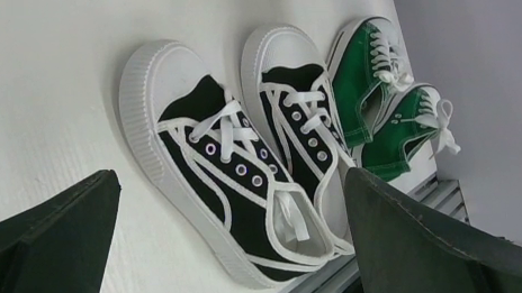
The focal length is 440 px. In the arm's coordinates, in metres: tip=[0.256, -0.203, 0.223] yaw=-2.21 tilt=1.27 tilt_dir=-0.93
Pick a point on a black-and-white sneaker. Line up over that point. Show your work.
Black-and-white sneaker: at (192, 139)
Where the gripper would land: (28, 216)
Offset right in the image ≈ 0.102 m
Offset up in the image ≈ 0.062 m
Image right, in the arm's axes = (cos(yaw), sin(yaw)) = (cos(-2.21), sin(-2.21)) = (-0.597, -0.803)
Image up, in the arm's axes = (-sin(yaw), cos(yaw)) = (0.803, -0.597)
Move = offset right * image right + offset up * image up = 0.102 * (-0.597, -0.803) + 0.062 * (0.803, -0.597) = (-0.011, -0.119) m
Goal = tip + move = (0.256, -0.203) + (-0.011, -0.119) = (0.245, -0.322) m
Distance to move = sqrt((-0.011)^2 + (-0.119)^2) = 0.120 m
Lined up already (within 0.02 m)? 0.120 >= 0.02, so no
